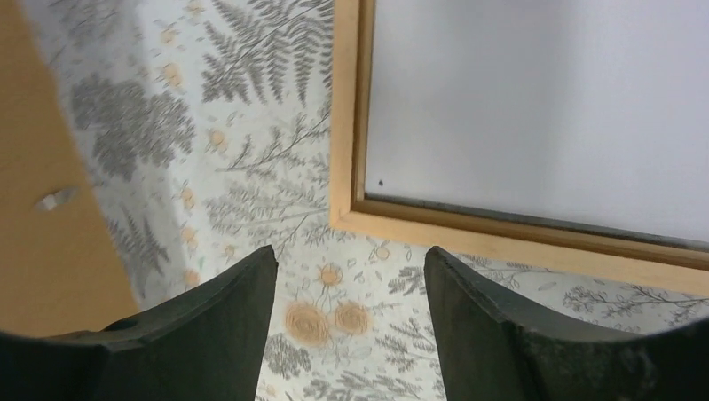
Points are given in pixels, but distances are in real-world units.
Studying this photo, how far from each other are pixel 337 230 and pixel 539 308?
199mm

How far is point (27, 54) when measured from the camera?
200mm

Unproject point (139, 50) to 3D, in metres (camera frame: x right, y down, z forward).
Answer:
(-0.163, -0.114, 0.289)

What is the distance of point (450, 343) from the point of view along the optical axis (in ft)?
0.36

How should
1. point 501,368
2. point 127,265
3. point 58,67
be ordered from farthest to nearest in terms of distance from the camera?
point 127,265 → point 58,67 → point 501,368

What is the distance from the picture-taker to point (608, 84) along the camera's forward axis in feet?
0.64

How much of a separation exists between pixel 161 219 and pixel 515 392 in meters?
0.33

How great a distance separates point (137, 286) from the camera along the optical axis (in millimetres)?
371

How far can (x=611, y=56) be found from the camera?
192 mm

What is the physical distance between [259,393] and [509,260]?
26.9cm

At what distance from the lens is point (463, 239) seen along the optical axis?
226 millimetres

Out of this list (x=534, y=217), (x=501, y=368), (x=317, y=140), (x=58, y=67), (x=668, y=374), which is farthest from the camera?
(x=58, y=67)

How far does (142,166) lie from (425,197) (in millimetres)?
239

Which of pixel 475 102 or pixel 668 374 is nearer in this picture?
pixel 668 374

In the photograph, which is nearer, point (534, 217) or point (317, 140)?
point (534, 217)

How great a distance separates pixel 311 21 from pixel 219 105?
9.2 centimetres

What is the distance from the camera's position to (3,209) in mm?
200

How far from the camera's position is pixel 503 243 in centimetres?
21.9

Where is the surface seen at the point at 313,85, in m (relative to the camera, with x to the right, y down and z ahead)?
(-0.027, -0.075, 0.250)

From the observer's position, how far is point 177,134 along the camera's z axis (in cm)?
29.9

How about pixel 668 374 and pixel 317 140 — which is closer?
pixel 668 374

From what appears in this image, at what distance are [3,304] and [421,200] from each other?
243 mm

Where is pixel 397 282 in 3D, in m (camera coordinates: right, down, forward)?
(0.031, 0.058, 0.272)
